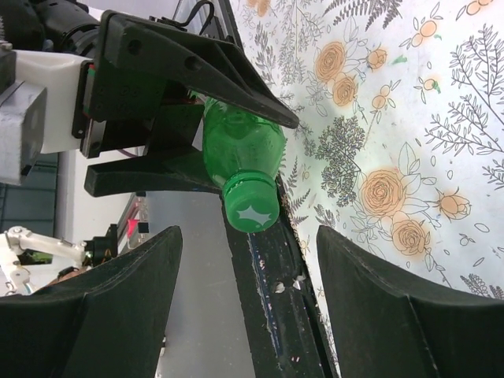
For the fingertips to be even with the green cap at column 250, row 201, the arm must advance 2 cm.
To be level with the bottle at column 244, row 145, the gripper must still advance 6 cm.
